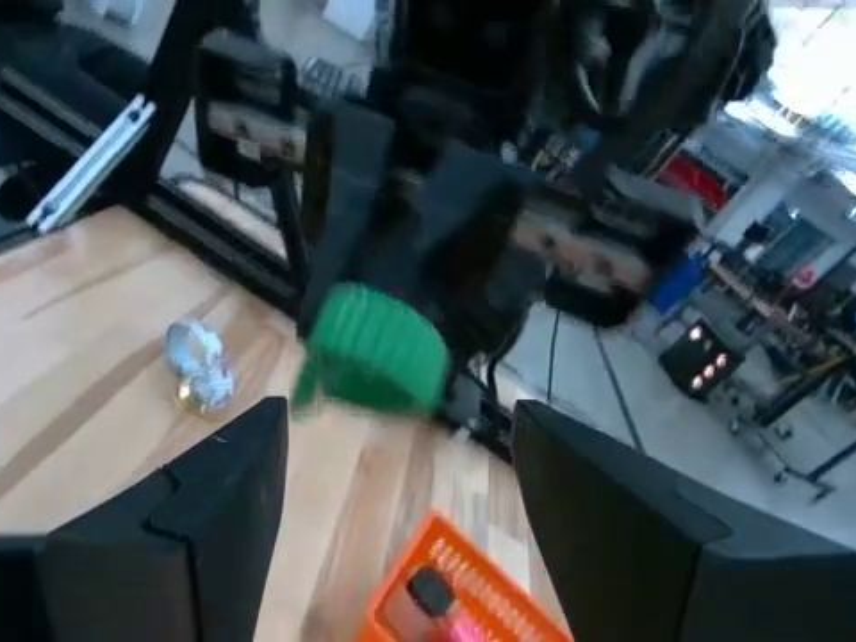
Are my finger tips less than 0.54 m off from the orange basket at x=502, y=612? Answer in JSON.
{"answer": true}
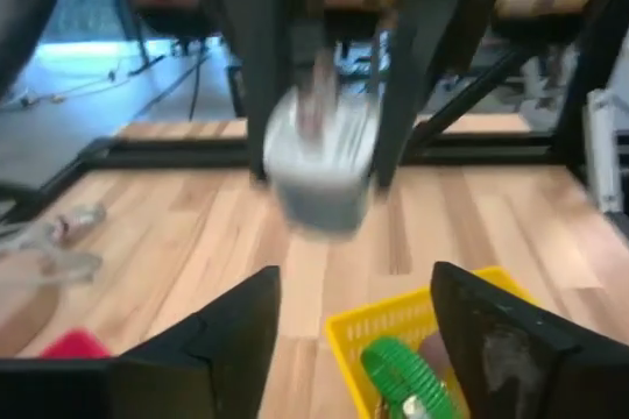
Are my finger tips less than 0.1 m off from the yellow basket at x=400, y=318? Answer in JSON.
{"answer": false}
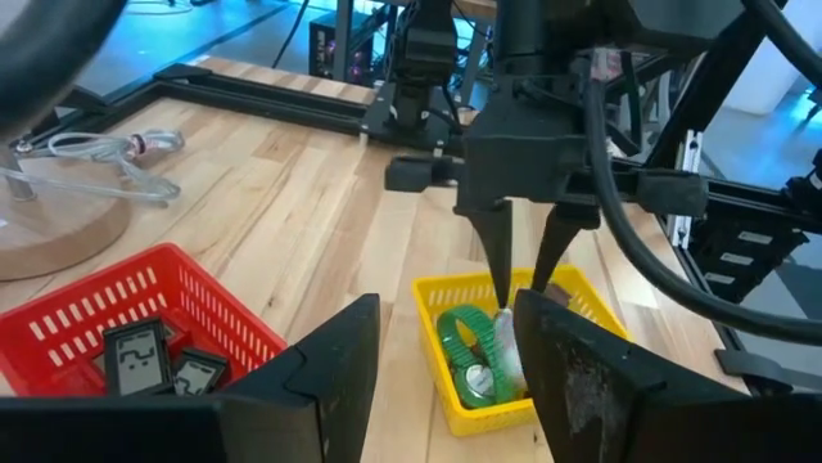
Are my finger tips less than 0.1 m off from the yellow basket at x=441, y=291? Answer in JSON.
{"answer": false}
